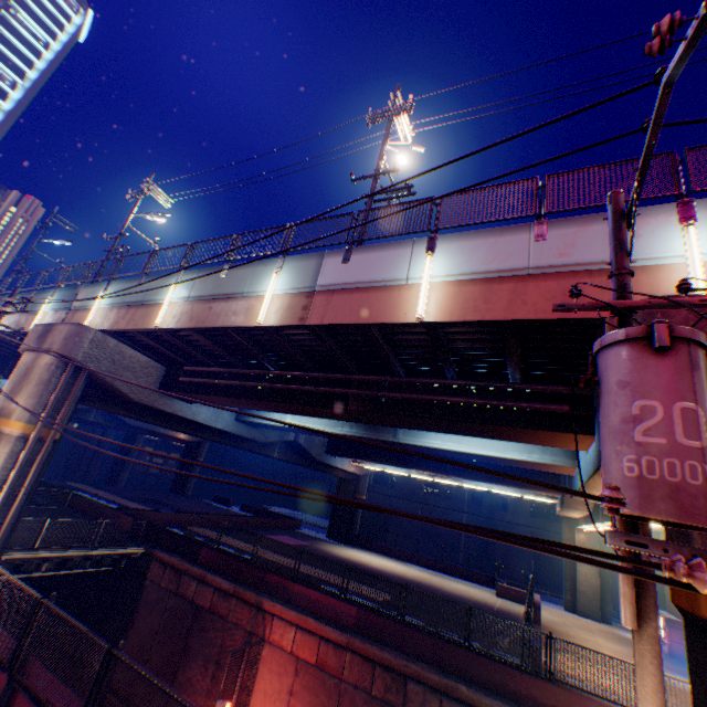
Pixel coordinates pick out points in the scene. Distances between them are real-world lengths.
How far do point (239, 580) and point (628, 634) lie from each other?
26721mm

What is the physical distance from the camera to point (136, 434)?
58.0 m

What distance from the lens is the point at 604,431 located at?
3.17m

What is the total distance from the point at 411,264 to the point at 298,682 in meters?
16.3

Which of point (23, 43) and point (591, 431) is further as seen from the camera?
point (23, 43)

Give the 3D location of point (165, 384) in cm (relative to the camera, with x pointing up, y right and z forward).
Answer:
(-153, -912, 1712)

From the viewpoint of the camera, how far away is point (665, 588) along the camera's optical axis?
24156 mm

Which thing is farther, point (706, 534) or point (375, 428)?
point (375, 428)

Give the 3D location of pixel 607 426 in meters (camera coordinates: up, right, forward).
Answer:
(-0.66, 2.26, 3.15)

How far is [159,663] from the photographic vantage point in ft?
54.6

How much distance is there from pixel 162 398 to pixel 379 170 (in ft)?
47.0

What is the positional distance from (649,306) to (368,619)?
1497cm

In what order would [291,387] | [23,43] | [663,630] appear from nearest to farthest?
[291,387] → [663,630] → [23,43]

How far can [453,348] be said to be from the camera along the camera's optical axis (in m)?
9.95

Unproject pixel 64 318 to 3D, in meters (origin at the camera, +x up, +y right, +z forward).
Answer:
(1.67, -13.83, 16.92)

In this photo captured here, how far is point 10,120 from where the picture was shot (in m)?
42.2

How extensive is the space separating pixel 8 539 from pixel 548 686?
776 inches

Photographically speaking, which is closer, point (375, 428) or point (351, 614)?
point (351, 614)

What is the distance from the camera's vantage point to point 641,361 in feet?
10.1

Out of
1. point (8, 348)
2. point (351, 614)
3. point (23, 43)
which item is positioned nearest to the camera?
point (351, 614)

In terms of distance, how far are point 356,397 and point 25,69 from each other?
205 ft

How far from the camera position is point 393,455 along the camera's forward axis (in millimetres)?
27938

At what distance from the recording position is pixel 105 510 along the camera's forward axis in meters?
22.6
